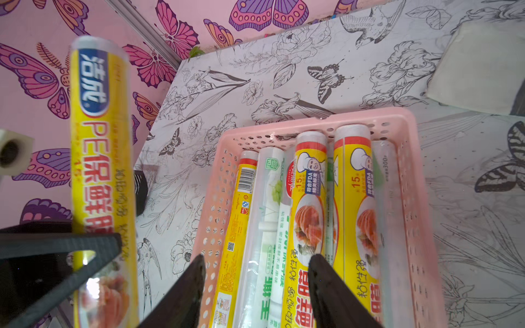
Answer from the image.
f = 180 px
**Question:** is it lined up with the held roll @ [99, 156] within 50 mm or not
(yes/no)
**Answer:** No

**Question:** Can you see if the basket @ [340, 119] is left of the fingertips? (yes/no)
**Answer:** No

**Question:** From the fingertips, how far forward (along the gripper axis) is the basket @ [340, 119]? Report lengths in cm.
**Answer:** Looking down the gripper's axis, the fingertips are behind the basket @ [340, 119] by 16.0 cm.

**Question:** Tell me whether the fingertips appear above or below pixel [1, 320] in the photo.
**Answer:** In the photo, the fingertips are above pixel [1, 320].

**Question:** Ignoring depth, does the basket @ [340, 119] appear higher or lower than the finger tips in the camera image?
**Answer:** In the camera image, the basket @ [340, 119] appears higher than the finger tips.

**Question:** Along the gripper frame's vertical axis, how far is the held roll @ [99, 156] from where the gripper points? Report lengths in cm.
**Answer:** The up/down offset of the held roll @ [99, 156] from the tool axis, in the gripper's frame, is 3.2 cm up.

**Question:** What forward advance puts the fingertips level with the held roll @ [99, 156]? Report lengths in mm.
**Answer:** The along-axis distance from the fingertips to the held roll @ [99, 156] works out to 54 mm.

